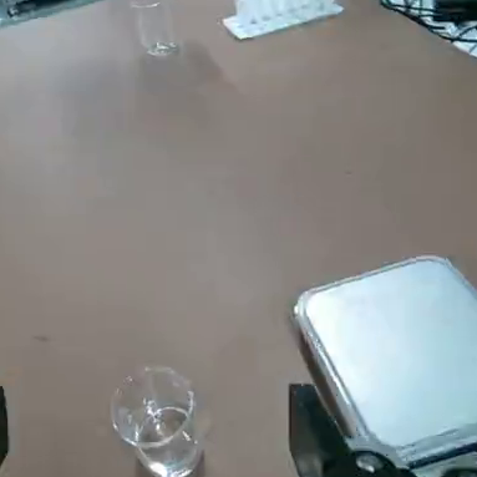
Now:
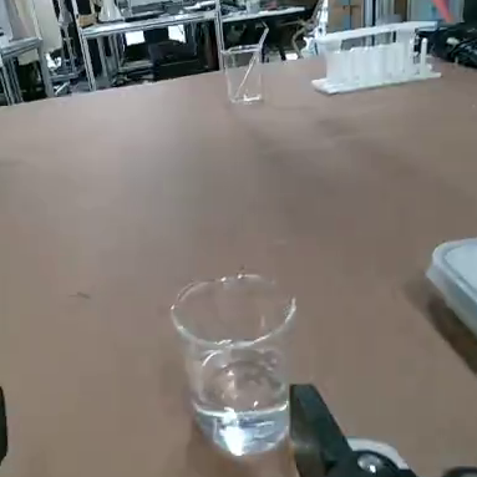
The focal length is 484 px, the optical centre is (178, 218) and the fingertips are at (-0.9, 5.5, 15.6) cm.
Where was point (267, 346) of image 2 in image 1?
[181, 409]
